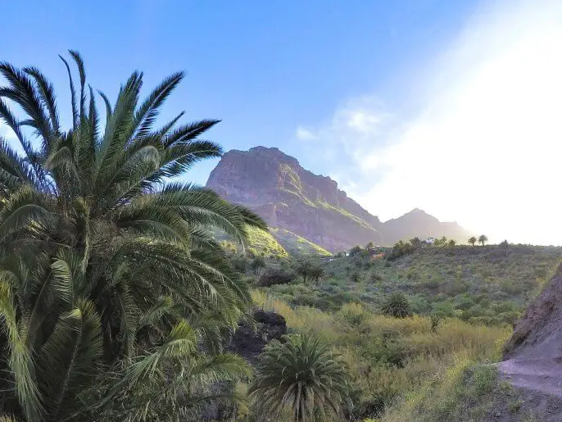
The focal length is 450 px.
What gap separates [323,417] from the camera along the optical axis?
585 inches

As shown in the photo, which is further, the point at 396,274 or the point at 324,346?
the point at 396,274

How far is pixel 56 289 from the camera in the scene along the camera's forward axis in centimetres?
787

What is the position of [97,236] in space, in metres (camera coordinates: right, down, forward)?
(-3.64, 0.51, 9.28)

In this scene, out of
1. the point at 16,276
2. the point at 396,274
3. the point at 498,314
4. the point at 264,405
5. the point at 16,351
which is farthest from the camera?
the point at 396,274

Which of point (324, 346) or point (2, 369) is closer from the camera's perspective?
point (2, 369)

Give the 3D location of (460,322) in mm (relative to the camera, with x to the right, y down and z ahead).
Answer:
(9179, 5710, 22417)

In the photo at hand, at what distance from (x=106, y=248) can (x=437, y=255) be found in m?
41.9

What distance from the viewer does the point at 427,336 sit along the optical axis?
67.2ft

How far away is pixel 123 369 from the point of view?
8077 mm

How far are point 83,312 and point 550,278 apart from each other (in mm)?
12599

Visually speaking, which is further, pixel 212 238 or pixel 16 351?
pixel 212 238

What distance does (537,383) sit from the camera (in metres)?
8.29

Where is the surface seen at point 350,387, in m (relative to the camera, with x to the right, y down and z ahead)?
(2.59, 6.55, 16.53)

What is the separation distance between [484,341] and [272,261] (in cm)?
3346

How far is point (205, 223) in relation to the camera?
10.2 metres

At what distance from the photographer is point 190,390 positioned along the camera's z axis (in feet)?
28.1

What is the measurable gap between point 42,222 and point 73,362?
3.24 metres

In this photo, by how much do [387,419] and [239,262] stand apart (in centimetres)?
2727

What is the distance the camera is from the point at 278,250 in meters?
77.1

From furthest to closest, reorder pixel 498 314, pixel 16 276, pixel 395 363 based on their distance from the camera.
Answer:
pixel 498 314 > pixel 395 363 > pixel 16 276

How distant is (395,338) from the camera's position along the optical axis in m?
21.5

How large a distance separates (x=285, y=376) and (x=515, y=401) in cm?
954
